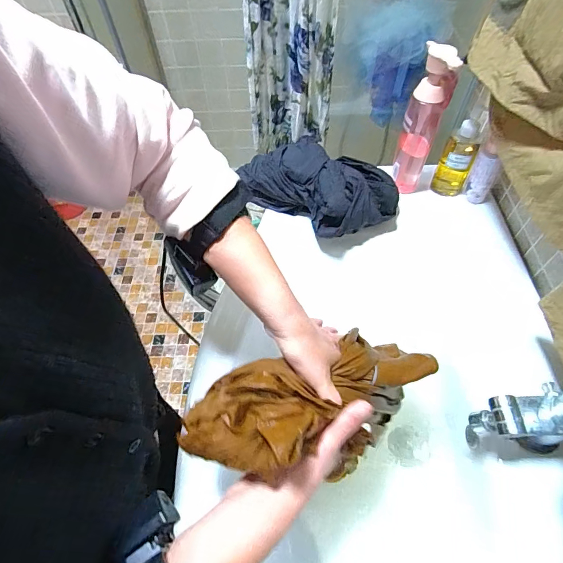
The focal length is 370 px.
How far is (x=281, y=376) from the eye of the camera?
34.9cm

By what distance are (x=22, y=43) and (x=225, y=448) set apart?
0.305m

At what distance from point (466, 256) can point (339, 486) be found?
1.461 ft

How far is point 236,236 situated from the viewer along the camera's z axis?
35.0cm

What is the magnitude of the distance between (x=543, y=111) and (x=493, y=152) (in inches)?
6.77

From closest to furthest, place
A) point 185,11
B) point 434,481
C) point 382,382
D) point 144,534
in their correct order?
point 144,534, point 382,382, point 434,481, point 185,11

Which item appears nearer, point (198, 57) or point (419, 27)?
point (419, 27)

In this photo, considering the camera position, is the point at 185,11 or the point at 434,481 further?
the point at 185,11

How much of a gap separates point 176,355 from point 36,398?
1.348 metres

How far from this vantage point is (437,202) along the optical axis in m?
0.710

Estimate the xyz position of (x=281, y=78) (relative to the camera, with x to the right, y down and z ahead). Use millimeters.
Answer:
(1, -376, 682)

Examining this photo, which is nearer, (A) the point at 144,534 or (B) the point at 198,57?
(A) the point at 144,534

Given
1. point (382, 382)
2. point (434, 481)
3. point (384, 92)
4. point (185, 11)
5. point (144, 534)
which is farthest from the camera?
point (185, 11)

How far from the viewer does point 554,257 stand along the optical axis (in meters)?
0.537

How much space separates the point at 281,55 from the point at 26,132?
0.547 m

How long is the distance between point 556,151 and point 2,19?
53.1cm

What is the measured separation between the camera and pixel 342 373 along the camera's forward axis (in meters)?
0.384

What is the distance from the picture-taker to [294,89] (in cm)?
67.1

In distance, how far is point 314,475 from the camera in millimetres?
329

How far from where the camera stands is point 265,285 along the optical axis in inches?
13.80

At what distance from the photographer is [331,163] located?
24.21 inches

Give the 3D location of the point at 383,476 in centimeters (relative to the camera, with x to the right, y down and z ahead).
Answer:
(15.0, 28.7, 54.2)

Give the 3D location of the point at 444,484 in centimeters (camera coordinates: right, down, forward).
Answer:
(23.4, 29.1, 53.0)
